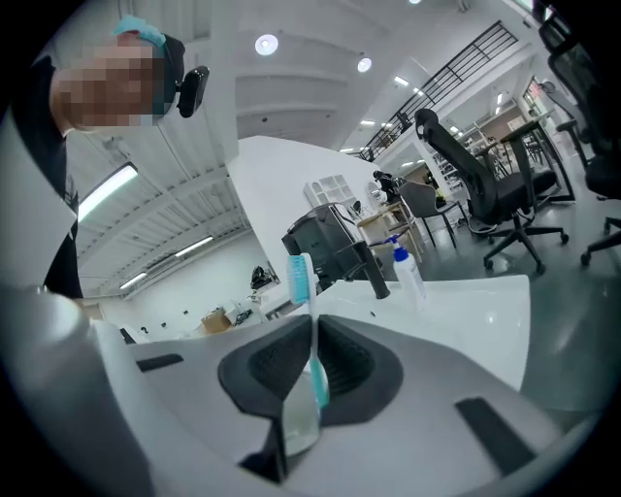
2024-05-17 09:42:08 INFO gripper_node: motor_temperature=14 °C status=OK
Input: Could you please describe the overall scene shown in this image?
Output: A wide-angle camera looks out over a gripper that is holding a toothbrush upright above a white table. A pump bottle and a dark device stand on or near the table, while a person with a blurred face leans in at the upper left. The background is a bright, high-ceilinged workspace with office chairs and an upper-level railing.
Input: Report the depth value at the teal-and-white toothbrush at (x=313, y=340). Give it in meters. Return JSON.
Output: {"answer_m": 0.10}
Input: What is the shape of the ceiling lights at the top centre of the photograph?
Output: Round
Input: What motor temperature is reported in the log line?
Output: The reported motor temperature is 14 °C.
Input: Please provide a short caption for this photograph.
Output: Gripper holding a toothbrush in a workspace
